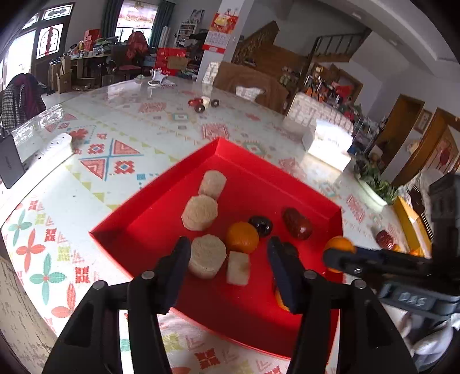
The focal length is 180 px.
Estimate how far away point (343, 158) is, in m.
0.425
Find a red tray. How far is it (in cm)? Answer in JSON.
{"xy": [133, 235], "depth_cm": 15.4}
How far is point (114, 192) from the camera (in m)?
0.184
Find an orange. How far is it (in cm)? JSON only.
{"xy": [241, 234], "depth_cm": 16.6}
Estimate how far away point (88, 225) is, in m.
0.144
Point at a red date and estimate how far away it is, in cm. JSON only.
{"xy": [299, 226], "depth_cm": 20.2}
